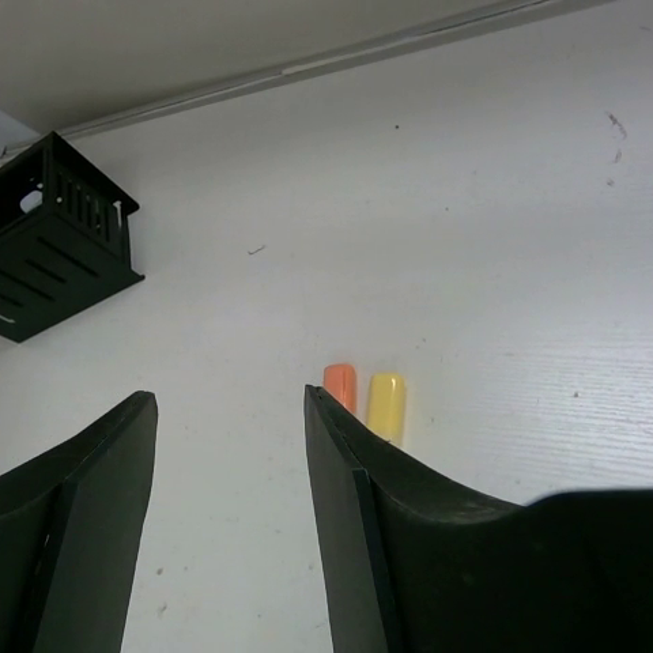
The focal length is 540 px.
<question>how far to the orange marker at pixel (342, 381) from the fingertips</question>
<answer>250 millimeters</answer>
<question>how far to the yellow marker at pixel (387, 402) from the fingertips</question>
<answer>239 millimeters</answer>
